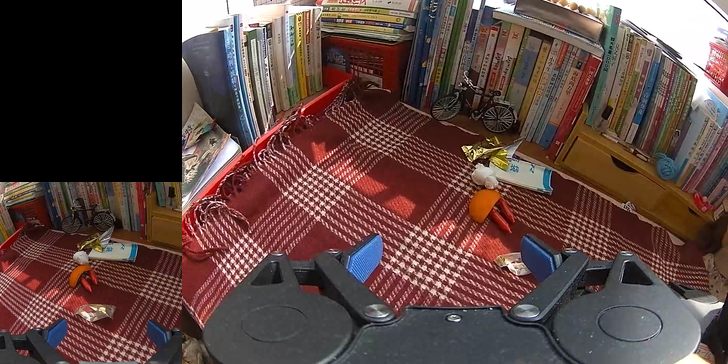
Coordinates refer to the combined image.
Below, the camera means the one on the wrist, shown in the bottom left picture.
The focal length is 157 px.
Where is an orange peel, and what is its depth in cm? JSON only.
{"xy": [78, 274], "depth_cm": 33.4}
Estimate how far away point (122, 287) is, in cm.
31.7
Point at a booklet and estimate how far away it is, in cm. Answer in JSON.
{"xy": [116, 252], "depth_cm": 38.9}
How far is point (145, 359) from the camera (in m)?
0.219
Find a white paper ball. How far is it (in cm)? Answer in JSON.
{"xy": [81, 257], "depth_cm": 34.5}
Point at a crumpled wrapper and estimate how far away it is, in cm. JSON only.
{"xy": [95, 312], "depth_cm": 27.1}
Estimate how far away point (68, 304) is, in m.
0.306
